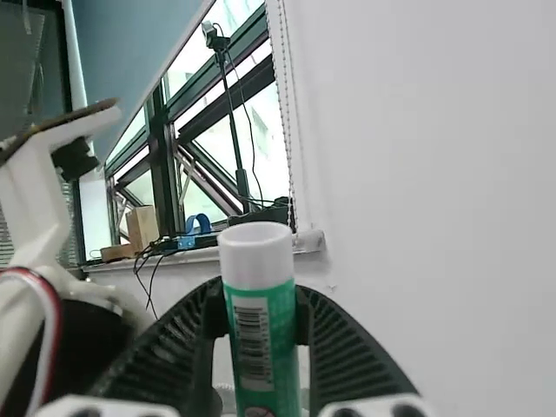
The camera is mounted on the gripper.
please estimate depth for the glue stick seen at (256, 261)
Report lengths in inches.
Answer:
Somewhere near 4.4in.
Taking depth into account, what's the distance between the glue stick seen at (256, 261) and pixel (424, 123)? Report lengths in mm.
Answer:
I'd say 421mm.
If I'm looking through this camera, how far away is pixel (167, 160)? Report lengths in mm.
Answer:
1208mm.
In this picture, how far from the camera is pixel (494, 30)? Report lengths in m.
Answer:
0.402m from the camera.
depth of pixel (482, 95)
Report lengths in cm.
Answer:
I'd estimate 42.1cm.
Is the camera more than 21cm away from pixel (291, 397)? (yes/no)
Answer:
No
